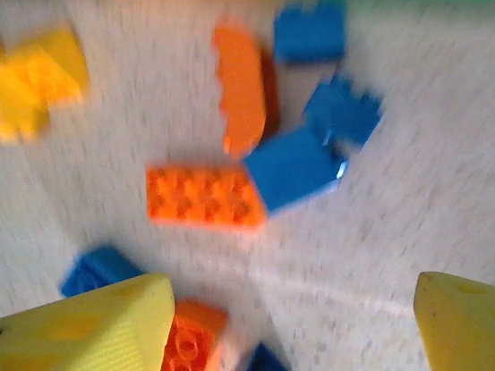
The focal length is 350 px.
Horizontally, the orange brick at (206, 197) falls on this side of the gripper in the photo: left
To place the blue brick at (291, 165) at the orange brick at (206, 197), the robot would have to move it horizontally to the left in the image.
